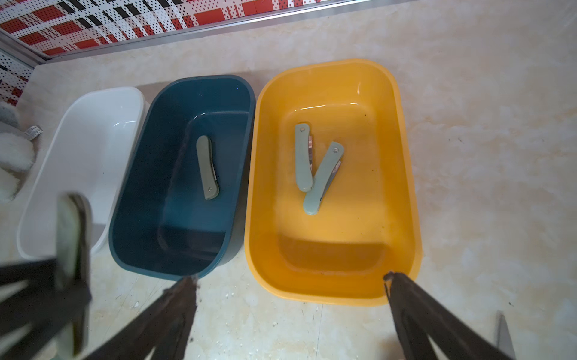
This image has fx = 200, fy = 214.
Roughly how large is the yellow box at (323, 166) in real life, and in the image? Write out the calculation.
Actual span: about 24.7 cm
Edges: (312, 65), (340, 304)
Apparent span = sqrt((340 - 312)^2 + (304 - 65)^2) = 241 px
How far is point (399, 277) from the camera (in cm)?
8.6
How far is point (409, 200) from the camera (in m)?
0.189
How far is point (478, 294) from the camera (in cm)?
20.9
